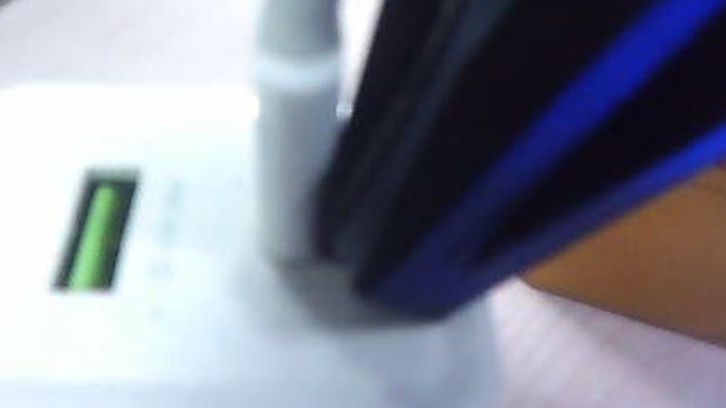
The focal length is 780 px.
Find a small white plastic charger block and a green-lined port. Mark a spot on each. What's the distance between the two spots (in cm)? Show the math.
Small white plastic charger block: at (227, 384), depth: about 6.6 cm
Green-lined port: at (90, 264), depth: about 7.2 cm
Offset across the image: about 1.6 cm
Depth offset = 7.2 - 6.6 = 0.6 cm
Distance = sqrt(offset across the image^2 + depth offset^2) = sqrt(1.6^2 + 0.6^2) = 1.7 cm
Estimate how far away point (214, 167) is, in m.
0.078
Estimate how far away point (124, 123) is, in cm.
8.1
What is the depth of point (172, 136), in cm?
8.0
